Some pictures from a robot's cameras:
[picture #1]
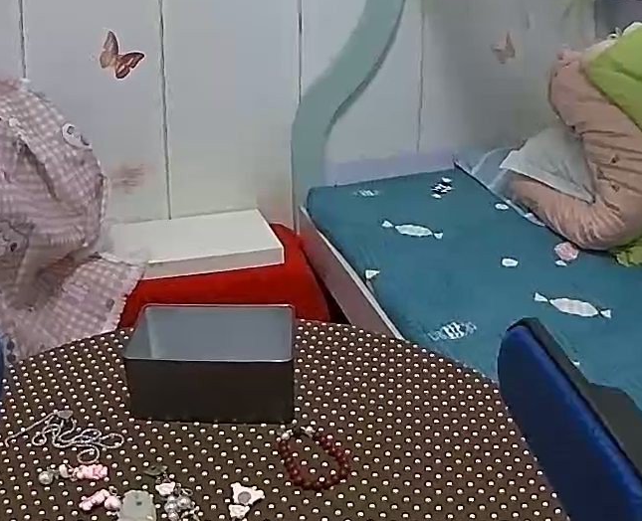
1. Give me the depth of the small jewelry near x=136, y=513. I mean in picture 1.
Maybe 0.41 metres.
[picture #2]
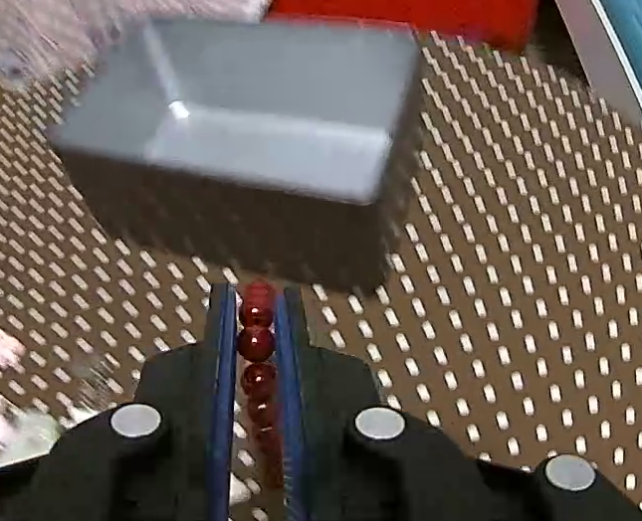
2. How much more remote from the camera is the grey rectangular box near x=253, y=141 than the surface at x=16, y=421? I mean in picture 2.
Estimated 0.08 metres.
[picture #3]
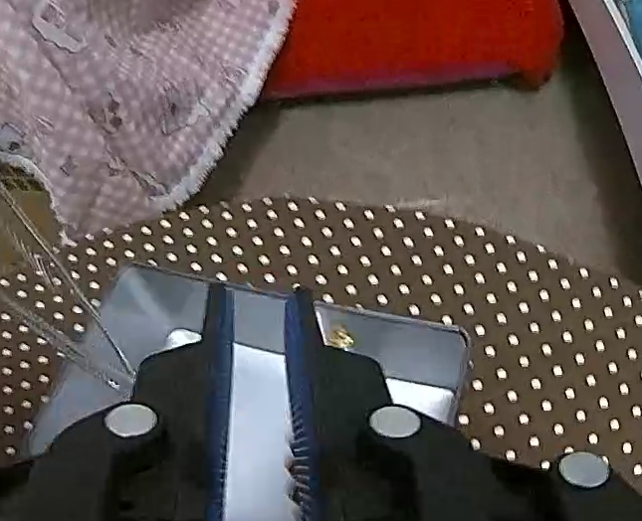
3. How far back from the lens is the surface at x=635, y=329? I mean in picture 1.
Its depth is about 1.13 metres.
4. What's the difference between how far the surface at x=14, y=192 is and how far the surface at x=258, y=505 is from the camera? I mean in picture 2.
The gap is 0.10 metres.
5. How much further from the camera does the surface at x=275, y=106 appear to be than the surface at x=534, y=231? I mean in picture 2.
Something like 0.04 metres.
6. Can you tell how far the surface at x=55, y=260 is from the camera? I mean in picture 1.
That's 1.35 metres.
